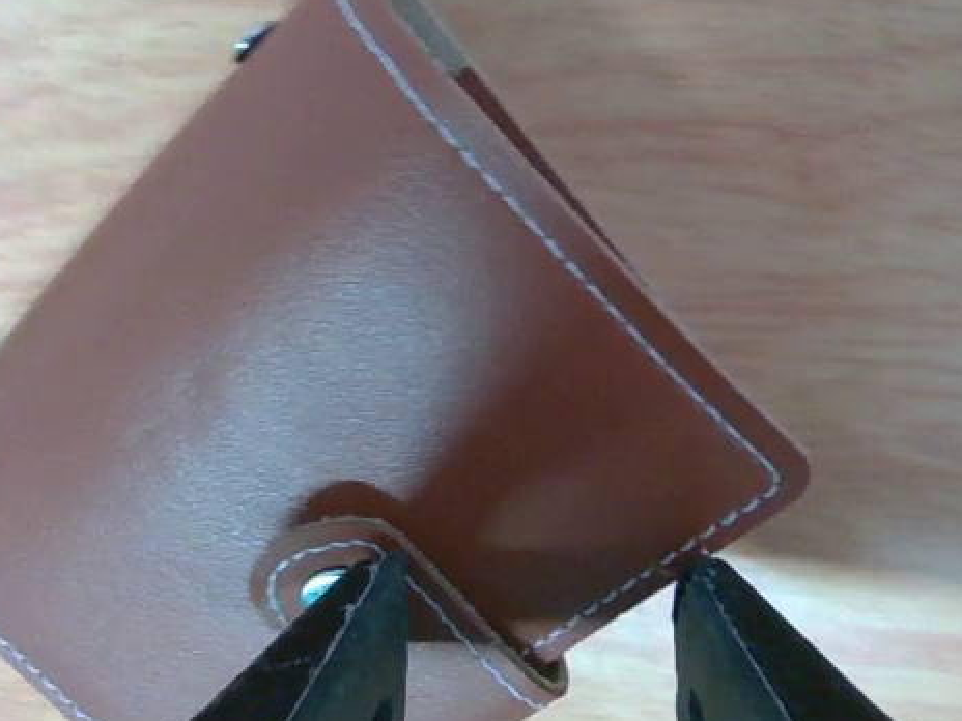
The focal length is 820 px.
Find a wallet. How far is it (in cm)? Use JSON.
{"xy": [345, 338], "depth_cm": 8.8}
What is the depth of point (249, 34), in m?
0.10
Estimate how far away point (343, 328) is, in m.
0.09
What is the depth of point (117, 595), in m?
0.11
